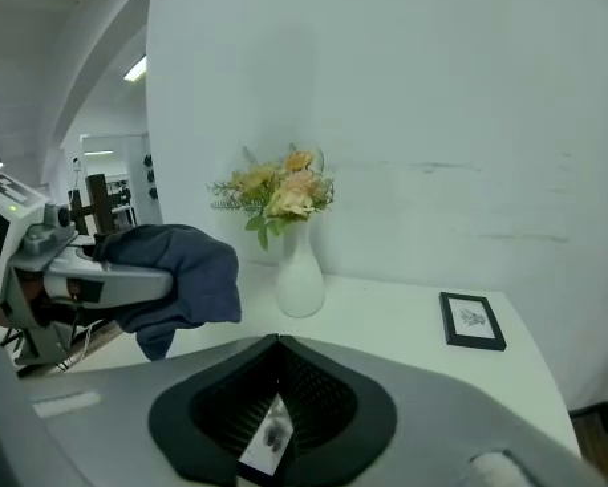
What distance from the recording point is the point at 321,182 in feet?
0.967

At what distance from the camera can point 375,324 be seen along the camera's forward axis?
0.363m

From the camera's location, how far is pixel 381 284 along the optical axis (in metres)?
0.488

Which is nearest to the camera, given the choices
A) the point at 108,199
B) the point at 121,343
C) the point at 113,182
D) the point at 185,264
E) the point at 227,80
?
the point at 185,264

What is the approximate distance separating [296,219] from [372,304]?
25.7 cm

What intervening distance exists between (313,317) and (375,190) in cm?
31.6

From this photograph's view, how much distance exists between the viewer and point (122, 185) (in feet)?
10.890

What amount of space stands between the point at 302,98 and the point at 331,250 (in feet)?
1.306

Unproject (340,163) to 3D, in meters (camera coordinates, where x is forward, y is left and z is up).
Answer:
(0.462, -0.090, 0.191)

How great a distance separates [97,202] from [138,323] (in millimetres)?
2042

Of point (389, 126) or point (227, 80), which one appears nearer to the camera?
point (389, 126)

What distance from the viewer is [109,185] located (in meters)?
3.172

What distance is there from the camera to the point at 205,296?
0.159m

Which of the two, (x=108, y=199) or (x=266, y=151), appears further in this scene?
(x=108, y=199)

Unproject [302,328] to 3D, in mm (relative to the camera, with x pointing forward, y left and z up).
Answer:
(364, 2, -161)

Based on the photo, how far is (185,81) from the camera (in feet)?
1.678

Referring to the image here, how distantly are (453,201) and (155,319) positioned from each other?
0.553 meters

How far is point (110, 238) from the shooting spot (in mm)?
125

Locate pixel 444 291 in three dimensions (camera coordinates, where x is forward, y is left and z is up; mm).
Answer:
(436, -339, -115)

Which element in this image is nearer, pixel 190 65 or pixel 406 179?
pixel 406 179

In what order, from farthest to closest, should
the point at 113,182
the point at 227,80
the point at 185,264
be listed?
the point at 113,182
the point at 227,80
the point at 185,264

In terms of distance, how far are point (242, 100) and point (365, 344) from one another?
0.666 meters

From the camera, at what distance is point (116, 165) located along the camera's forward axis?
10.238ft
